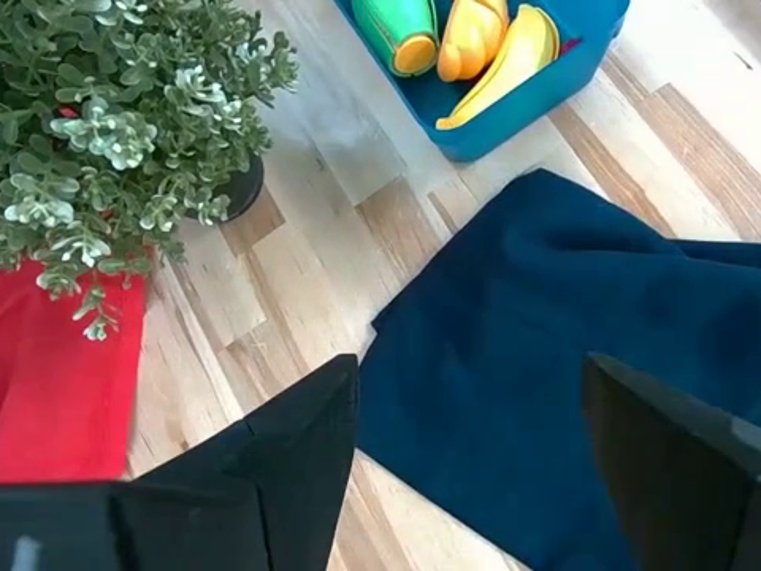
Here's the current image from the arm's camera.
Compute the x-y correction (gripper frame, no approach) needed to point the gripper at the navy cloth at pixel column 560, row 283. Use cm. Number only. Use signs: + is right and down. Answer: [6.0, 3.9]
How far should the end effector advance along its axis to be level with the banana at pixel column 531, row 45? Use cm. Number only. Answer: 23.3
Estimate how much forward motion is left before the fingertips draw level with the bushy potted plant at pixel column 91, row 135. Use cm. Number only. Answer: 9.4
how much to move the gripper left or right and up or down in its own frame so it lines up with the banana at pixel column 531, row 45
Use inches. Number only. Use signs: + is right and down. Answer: [1.9, -3.3]
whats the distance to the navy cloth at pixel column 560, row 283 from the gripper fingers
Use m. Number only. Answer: 0.179
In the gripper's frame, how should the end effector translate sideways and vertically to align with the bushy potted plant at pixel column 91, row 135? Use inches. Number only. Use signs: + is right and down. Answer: [-5.2, -1.7]
